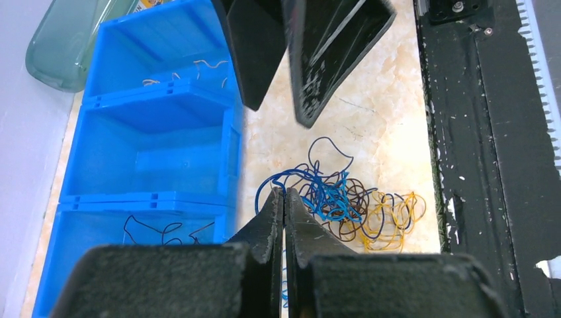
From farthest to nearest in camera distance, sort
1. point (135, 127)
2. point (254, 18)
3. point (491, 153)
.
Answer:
point (135, 127) > point (491, 153) > point (254, 18)

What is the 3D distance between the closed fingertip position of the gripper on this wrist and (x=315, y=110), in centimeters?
5.3

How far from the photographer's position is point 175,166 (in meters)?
0.49

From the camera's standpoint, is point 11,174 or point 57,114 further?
point 57,114

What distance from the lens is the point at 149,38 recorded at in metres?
0.50

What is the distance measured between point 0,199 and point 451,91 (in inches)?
30.95

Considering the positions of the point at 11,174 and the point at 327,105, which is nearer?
the point at 327,105

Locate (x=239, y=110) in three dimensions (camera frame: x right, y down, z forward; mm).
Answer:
(-68, -73, 431)

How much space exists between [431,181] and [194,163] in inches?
13.91

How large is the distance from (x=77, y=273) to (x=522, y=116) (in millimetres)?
430

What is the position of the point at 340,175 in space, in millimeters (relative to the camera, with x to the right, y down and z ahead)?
(75, 22, 390)

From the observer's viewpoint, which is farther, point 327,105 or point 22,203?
point 22,203

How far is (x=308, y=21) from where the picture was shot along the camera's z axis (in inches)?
5.56

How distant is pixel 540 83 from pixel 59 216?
0.64 m

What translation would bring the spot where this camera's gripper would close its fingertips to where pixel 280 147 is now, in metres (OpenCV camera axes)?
(-0.007, -0.037, 0.283)

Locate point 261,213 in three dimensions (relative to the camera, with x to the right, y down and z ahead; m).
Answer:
(-0.009, 0.020, 0.106)

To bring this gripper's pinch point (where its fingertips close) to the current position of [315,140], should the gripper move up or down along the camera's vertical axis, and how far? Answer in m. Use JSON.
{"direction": "up", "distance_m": 0.047}

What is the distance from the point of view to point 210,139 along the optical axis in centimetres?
47.6

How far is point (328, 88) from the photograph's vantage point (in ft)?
0.55

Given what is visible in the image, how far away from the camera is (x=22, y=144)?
569 millimetres

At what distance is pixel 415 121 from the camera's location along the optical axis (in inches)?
14.86

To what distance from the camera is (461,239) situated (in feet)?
1.07

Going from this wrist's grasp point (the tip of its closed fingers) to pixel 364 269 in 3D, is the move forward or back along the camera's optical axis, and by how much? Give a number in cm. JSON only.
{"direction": "back", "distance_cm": 11.7}

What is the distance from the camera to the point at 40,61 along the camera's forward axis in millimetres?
588

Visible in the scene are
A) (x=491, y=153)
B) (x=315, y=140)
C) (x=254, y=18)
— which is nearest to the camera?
(x=254, y=18)

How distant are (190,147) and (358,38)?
38.4cm

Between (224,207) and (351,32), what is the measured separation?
0.912ft
